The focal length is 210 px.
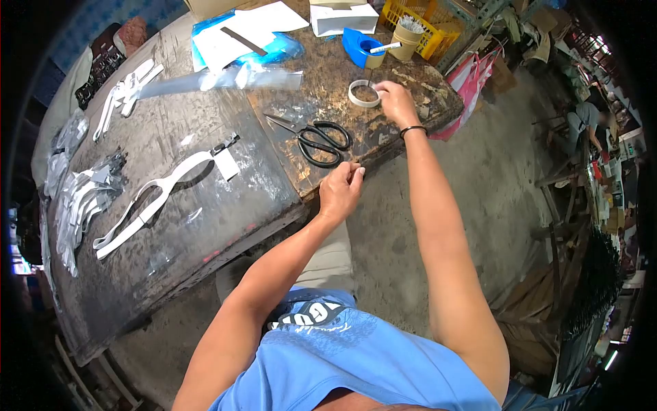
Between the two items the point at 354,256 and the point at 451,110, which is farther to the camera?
the point at 354,256

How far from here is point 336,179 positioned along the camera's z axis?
1.245ft

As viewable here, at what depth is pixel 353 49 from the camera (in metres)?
0.464

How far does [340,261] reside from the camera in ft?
1.803

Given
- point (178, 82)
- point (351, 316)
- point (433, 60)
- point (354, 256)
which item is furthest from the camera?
point (354, 256)

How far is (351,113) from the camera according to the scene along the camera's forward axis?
0.482m

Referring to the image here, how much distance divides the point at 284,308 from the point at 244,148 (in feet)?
1.182

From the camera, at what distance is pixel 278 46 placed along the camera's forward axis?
0.479 metres

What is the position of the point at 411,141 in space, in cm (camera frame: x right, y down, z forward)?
(14.8, -12.5, 35.3)

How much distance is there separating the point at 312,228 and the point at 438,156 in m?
1.385

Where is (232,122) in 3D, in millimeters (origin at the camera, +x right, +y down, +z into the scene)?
(-250, -221, 459)

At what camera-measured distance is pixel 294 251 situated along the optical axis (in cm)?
34.0

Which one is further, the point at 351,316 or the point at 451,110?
the point at 451,110

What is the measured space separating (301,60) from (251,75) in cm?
15.0

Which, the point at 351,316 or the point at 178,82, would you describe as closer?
the point at 351,316

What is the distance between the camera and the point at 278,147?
0.457 meters

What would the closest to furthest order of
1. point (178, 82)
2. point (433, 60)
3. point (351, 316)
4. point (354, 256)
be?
point (351, 316), point (178, 82), point (433, 60), point (354, 256)

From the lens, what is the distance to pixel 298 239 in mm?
353

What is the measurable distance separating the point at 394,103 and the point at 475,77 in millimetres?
474

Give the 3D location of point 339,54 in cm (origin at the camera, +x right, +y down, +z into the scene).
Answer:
(2.5, -46.7, 50.7)

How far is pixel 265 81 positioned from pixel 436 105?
48.8 centimetres

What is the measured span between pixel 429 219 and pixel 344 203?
153 mm

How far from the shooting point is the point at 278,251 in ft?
1.120
